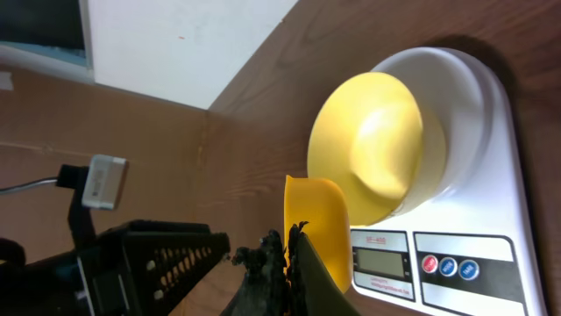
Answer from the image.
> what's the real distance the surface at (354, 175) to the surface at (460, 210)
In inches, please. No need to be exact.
Straight line: 4 in.
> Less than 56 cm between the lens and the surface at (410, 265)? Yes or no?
Yes
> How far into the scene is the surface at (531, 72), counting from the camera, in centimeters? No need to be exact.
20 cm from the camera.
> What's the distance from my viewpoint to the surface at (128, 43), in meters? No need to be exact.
0.67 m or so.
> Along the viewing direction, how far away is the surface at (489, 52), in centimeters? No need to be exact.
Estimated at 22 cm.
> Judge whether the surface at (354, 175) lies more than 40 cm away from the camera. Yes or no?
No
